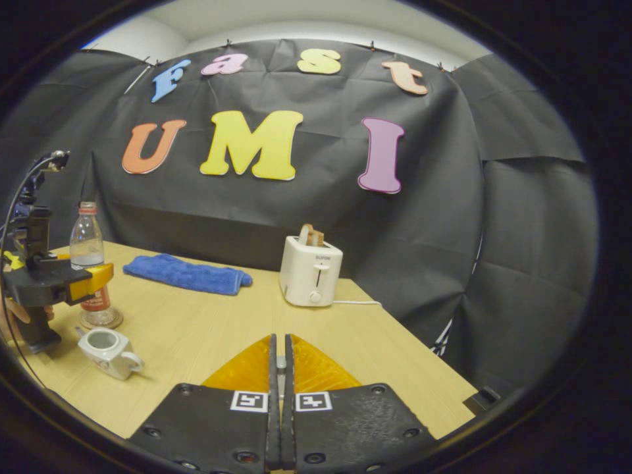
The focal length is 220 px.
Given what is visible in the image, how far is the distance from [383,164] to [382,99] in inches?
13.02

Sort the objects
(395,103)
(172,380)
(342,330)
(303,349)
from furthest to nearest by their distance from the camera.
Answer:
(395,103)
(342,330)
(172,380)
(303,349)

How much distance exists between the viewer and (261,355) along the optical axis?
10.4cm

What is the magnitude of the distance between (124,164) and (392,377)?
1.213m

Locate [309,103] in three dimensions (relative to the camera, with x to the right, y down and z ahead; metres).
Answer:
(0.001, -0.578, 0.653)

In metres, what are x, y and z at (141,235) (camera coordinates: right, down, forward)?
(-0.710, -0.012, 0.647)

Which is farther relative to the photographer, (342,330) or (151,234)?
(151,234)

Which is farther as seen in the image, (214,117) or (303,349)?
(214,117)

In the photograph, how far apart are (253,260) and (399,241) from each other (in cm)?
52.2

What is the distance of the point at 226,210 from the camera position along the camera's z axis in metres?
0.685

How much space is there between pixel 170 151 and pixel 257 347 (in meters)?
0.893

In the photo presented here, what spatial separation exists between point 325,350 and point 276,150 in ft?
2.249

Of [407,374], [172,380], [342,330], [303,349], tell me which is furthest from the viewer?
[342,330]

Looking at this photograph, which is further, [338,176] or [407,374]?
[338,176]

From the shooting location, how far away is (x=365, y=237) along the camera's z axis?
71.9 cm

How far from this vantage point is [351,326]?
0.434 m

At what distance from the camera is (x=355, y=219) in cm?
70.2

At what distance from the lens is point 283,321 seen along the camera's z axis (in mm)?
420

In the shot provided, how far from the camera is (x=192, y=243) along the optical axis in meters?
0.687

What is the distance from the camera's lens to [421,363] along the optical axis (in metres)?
0.290

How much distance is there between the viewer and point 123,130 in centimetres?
56.7

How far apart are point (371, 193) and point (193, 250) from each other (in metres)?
0.679

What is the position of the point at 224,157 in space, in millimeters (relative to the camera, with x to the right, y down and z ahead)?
(-327, -340, 673)
